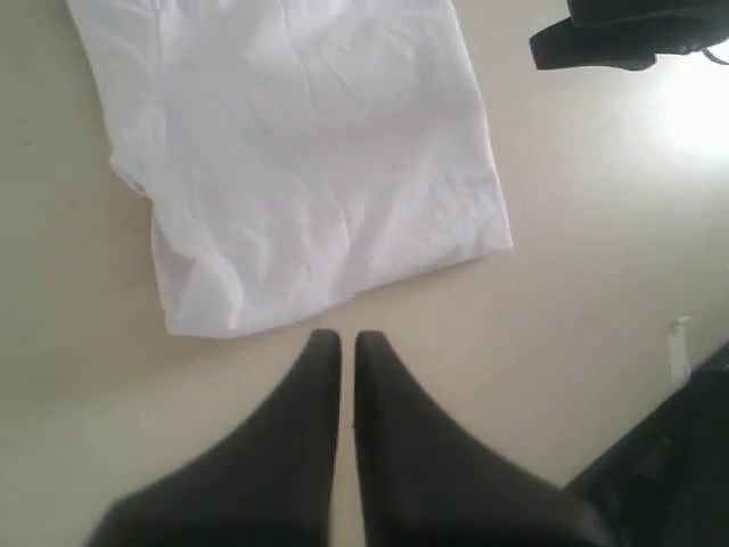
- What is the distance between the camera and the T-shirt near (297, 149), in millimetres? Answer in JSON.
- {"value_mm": 353}
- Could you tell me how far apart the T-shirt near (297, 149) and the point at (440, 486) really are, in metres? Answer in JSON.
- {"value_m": 0.305}
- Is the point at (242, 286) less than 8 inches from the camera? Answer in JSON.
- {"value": false}
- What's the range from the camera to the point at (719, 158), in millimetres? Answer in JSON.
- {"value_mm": 535}
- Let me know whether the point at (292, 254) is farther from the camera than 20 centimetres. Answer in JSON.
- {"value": true}
